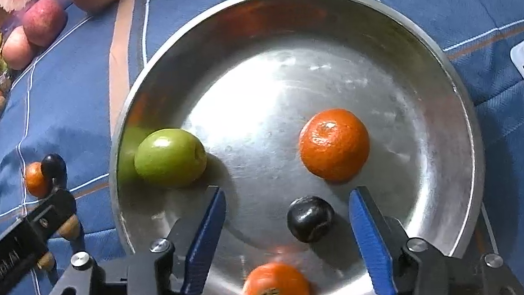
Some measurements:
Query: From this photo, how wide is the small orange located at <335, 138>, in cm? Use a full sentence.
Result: The real width of the small orange located at <335, 138> is roughly 3.8 cm.
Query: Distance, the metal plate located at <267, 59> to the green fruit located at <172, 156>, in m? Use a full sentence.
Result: The metal plate located at <267, 59> and the green fruit located at <172, 156> are 0.099 m apart.
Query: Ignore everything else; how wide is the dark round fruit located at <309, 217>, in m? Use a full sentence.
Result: The real-world width of the dark round fruit located at <309, 217> is close to 0.026 m.
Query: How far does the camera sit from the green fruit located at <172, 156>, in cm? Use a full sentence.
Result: From where the picture was taken, the green fruit located at <172, 156> is about 15.8 cm away.
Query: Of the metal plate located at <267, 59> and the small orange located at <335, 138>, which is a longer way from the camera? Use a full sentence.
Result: Between the metal plate located at <267, 59> and the small orange located at <335, 138>, the greater distance from the camera belongs to the metal plate.
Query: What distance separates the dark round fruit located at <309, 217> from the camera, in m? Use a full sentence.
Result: The camera is separated from the dark round fruit located at <309, 217> by 0.143 m.
